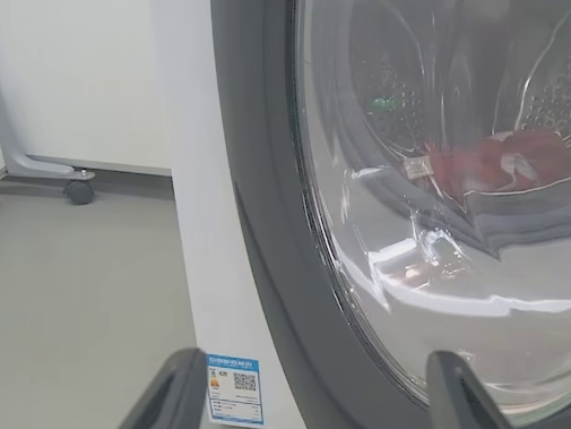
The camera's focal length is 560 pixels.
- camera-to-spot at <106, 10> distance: 40.1 inches
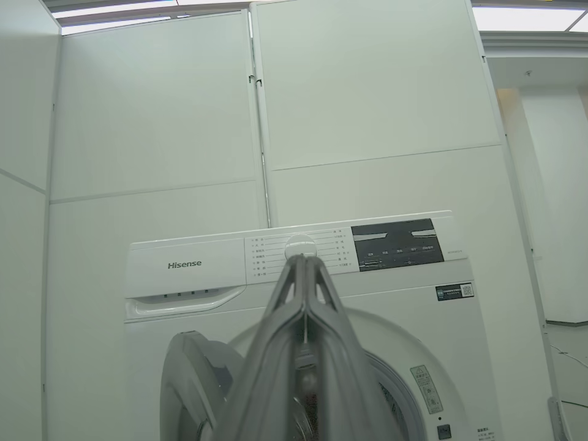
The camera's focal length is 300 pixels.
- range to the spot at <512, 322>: 36.8 inches
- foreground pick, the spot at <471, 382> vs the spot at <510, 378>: the spot at <471, 382>
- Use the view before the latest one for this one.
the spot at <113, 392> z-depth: 28.2 inches
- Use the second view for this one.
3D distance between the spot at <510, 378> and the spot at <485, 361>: 28.9 inches
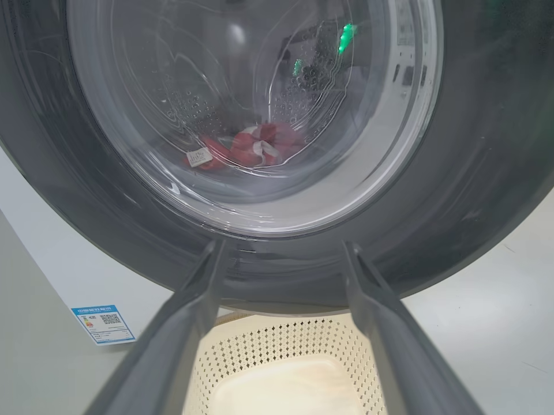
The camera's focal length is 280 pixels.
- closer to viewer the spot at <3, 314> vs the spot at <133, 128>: the spot at <133, 128>
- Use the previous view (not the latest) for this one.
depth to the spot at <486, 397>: 16.8 inches
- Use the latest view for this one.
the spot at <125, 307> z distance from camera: 17.2 inches
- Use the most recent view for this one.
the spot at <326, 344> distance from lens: 18.9 inches
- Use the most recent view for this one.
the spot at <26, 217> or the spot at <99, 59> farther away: the spot at <26, 217>
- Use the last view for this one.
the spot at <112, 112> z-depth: 10.9 inches
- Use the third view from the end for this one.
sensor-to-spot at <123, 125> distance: 44.6 inches
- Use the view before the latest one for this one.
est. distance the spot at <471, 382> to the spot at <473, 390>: 0.5 inches
